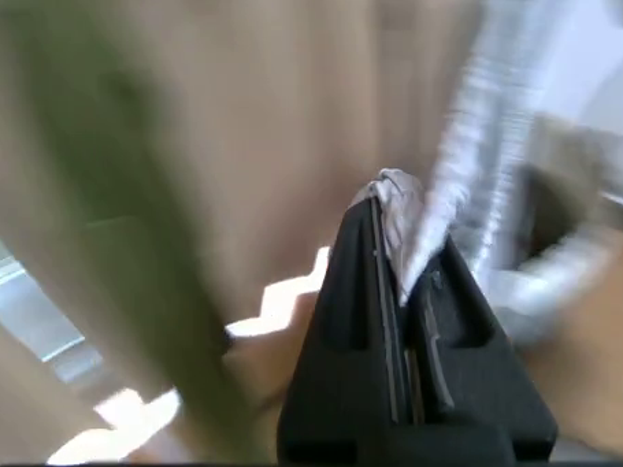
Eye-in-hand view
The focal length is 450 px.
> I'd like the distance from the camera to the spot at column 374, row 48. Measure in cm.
84.1 centimeters
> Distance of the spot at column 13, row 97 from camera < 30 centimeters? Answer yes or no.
no
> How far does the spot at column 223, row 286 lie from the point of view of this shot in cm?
94.8 centimeters
